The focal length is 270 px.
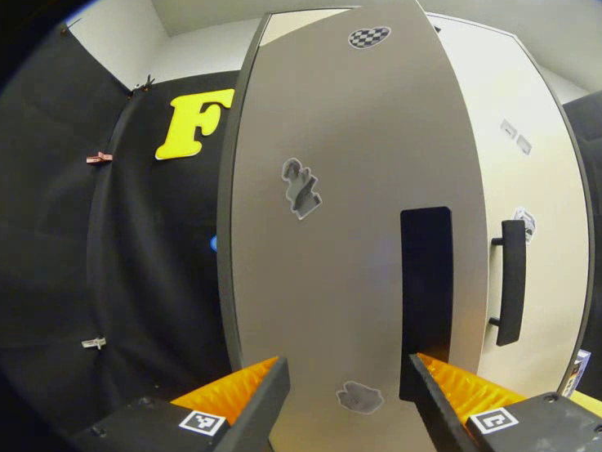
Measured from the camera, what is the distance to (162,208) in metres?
0.780

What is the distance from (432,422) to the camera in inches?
2.67

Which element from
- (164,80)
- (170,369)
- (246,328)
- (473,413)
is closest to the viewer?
(473,413)

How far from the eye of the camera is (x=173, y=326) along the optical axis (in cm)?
73.3

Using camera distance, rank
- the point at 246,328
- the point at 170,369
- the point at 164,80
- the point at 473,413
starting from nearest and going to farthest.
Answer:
1. the point at 473,413
2. the point at 246,328
3. the point at 170,369
4. the point at 164,80

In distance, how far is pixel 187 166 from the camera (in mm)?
802

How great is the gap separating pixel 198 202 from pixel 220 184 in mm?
537

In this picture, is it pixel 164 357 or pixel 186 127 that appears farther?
pixel 186 127

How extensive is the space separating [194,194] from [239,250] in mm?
600

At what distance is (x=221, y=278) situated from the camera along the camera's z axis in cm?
28.6

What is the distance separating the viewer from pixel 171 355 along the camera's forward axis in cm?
72.1

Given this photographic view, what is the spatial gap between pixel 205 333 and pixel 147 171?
0.645 metres

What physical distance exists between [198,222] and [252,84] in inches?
22.42

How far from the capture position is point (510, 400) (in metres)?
0.055

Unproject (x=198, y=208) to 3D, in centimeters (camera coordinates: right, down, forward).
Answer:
(-32.8, -6.6, 78.2)

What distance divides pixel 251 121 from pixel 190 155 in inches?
24.48

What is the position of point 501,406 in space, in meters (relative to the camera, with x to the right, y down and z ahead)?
(0.073, 0.080, 0.054)

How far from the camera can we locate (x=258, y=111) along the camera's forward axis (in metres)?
0.285

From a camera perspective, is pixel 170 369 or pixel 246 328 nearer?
pixel 246 328

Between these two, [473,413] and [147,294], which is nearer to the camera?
[473,413]

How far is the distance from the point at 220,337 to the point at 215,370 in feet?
0.496

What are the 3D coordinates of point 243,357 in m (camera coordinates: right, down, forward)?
(-0.074, 0.172, 0.267)

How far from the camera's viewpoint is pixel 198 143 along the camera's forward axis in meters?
0.815
